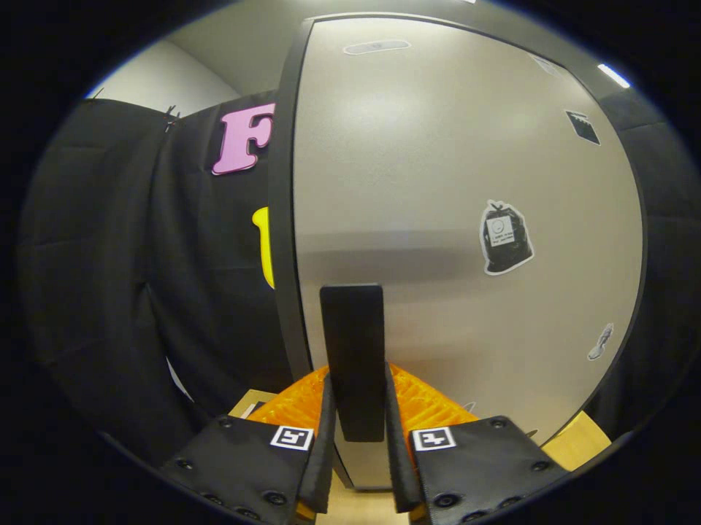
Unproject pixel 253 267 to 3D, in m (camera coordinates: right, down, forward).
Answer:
(-0.356, 0.018, 0.806)

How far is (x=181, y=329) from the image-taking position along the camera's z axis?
0.731m

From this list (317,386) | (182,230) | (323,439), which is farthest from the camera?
(182,230)

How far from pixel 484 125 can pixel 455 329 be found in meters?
0.165

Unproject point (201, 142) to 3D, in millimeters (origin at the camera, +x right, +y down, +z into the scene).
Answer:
(-669, -603, 741)

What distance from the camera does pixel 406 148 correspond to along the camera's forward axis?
4.88 inches

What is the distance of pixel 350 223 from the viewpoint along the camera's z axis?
5.23 inches

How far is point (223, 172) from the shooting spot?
2.544 feet

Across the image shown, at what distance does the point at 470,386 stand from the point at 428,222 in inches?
5.93

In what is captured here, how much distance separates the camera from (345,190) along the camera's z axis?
0.427 feet

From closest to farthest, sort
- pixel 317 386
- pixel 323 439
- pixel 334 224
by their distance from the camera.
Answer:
pixel 323 439
pixel 317 386
pixel 334 224

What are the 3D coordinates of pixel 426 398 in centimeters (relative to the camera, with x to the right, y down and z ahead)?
(3.5, 7.3, 8.9)

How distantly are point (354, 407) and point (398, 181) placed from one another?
15.4cm

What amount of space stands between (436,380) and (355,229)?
0.449 feet

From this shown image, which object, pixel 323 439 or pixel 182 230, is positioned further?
pixel 182 230

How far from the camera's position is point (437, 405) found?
0.080 metres

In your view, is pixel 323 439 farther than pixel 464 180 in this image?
No

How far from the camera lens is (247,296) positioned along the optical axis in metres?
0.801

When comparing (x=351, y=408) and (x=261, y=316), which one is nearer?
(x=351, y=408)

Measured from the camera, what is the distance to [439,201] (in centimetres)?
12.8

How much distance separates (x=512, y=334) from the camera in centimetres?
13.8

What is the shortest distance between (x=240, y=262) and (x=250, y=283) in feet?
0.304

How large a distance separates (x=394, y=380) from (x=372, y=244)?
8.9cm
